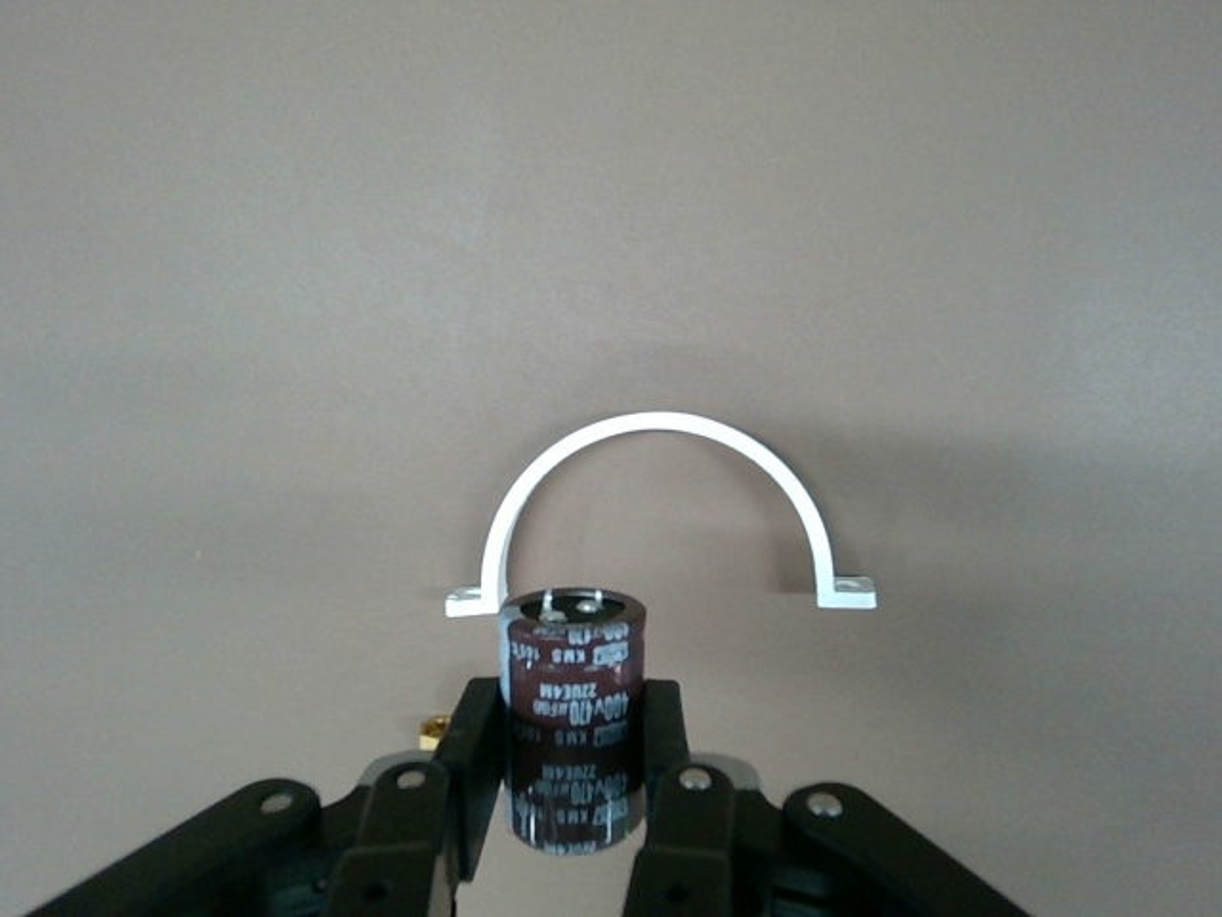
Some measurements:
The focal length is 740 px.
Taking its longest dimension, the capacitor @ (569,640) measures about 51 mm.
From the image, the width of the capacitor @ (569,640) is estimated at 25 mm.
A straight line from the capacitor @ (569,640) to the white curved plastic clamp @ (833,591) would be 220 mm long.
Looking through the camera, the capacitor @ (569,640) is about 138 mm away.
The white curved plastic clamp appears at a camera distance of 330 mm.
